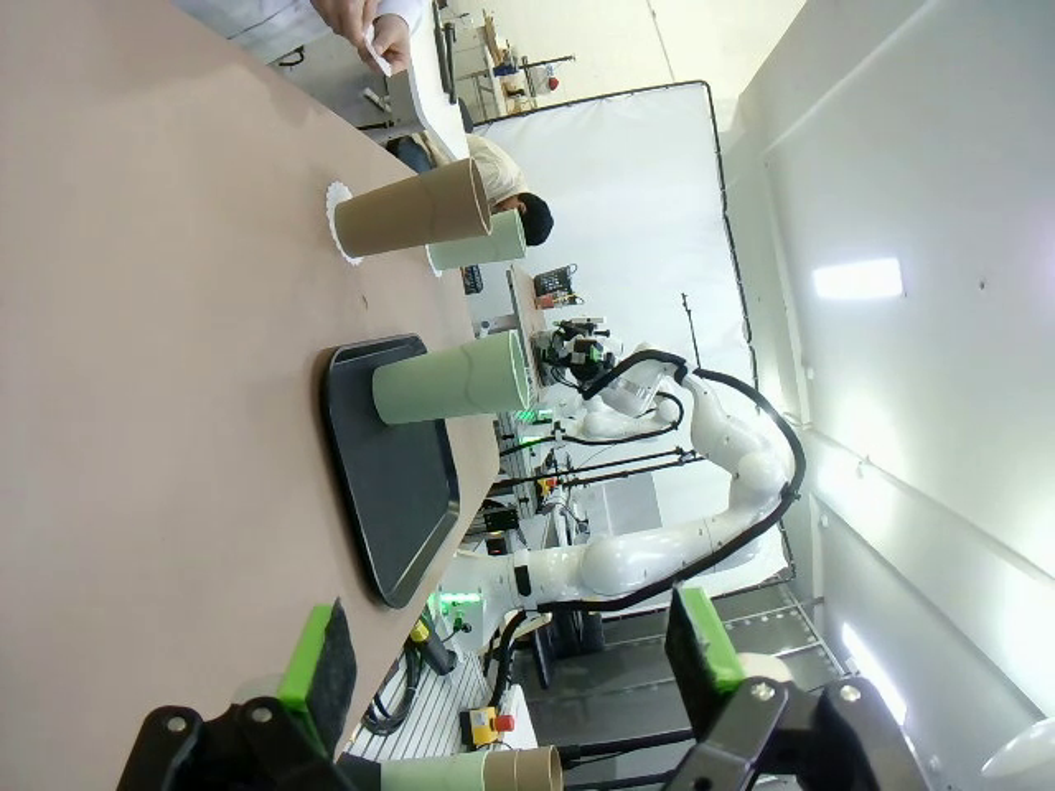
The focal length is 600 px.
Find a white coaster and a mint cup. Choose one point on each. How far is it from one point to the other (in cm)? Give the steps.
White coaster: pixel (338, 193), depth ≈ 62.1 cm
Mint cup: pixel (478, 378), depth ≈ 60.0 cm
Gap across the image ≈ 26.5 cm
Depth gap = 62.1 - 60.0 = 2.1 cm
Total distance = √(gap across the image² + depth gap²) = √(26.5² + 2.1²) = 26.6 cm
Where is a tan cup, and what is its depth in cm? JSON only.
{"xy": [431, 206], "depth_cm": 57.8}
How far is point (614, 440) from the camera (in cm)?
249.8
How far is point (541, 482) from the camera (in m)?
2.788
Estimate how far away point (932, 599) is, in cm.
240.6
